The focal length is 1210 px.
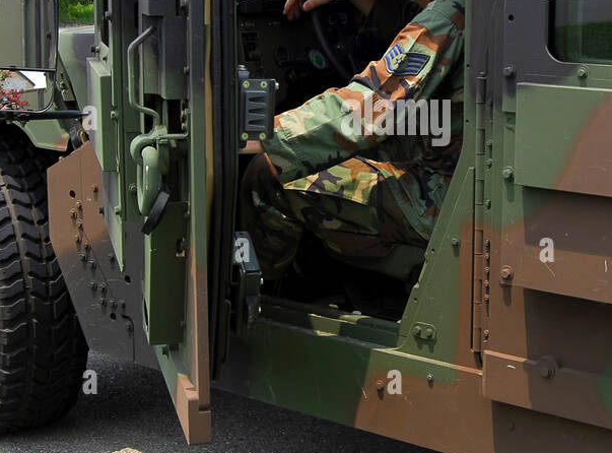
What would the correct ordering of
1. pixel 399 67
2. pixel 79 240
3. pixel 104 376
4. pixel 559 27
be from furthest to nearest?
1. pixel 104 376
2. pixel 79 240
3. pixel 399 67
4. pixel 559 27

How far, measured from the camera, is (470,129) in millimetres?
2775

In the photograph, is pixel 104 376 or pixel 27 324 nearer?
pixel 27 324

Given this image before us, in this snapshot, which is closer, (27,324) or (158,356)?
(158,356)

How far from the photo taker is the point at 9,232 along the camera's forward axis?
3937 millimetres

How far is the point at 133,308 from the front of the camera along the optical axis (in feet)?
11.6

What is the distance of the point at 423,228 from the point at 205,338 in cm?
75

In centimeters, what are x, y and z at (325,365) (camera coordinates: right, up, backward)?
(5, -36, -322)

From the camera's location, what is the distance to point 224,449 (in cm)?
408

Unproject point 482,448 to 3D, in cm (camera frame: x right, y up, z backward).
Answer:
(42, -53, -292)

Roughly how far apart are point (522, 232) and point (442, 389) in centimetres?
52

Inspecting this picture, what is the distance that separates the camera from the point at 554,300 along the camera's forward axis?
267cm

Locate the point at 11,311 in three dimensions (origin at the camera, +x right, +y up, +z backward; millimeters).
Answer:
(-920, -263, -3905)

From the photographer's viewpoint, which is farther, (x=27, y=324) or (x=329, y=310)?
(x=27, y=324)

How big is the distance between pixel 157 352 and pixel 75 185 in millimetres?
651

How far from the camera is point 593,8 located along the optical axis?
2499mm

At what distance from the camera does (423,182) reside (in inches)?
131

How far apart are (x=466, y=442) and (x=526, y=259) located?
0.56 meters

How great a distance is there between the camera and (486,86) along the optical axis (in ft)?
8.94

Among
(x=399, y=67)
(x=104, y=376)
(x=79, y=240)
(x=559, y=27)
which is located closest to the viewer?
(x=559, y=27)

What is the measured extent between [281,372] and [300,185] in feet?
1.71

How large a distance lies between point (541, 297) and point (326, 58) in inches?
68.8

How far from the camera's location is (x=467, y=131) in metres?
2.78
